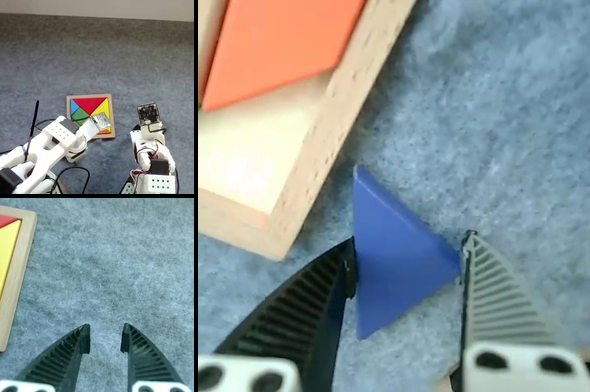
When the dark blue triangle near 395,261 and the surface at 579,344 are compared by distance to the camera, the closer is the dark blue triangle near 395,261.
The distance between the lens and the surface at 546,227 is 11.9 centimetres.
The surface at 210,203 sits 10.3 centimetres from the camera.
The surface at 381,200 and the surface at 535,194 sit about 4.7 centimetres from each other.
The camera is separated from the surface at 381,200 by 10.4 centimetres.
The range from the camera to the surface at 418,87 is 9.6 centimetres.
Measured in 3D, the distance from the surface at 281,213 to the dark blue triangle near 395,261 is 3.8 centimetres.
